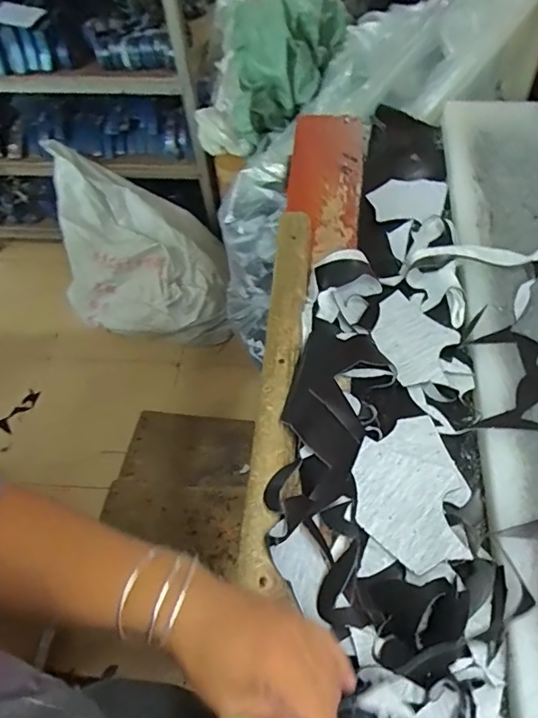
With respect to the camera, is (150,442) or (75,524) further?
(150,442)

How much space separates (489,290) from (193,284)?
49.29 inches

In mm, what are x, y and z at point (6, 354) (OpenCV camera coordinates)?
(-898, -5, 1866)

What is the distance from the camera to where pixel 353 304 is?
2.096 ft

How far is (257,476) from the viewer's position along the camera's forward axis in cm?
46.5

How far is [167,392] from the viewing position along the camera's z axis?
1.83 metres

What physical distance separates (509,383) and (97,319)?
1570 mm

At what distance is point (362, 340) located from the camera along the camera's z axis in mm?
588

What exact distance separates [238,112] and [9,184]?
3.159ft

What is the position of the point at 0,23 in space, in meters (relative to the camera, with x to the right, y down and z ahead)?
(-0.661, -0.828, 1.430)

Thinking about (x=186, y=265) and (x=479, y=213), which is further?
(x=186, y=265)

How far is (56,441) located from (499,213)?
1557 millimetres

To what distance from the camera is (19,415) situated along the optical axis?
1737 millimetres

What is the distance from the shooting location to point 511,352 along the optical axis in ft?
1.82

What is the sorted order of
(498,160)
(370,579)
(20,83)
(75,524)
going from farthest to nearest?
1. (20,83)
2. (498,160)
3. (370,579)
4. (75,524)

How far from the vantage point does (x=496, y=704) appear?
381 millimetres

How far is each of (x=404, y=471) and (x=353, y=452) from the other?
0.06 metres

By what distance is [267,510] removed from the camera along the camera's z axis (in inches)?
17.71

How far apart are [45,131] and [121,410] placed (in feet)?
3.21

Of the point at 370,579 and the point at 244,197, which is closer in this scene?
the point at 370,579

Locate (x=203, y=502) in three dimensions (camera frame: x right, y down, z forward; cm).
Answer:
(-17.9, 40.8, 143.2)

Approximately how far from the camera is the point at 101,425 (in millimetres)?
1808

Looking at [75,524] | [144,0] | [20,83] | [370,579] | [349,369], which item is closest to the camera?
[75,524]
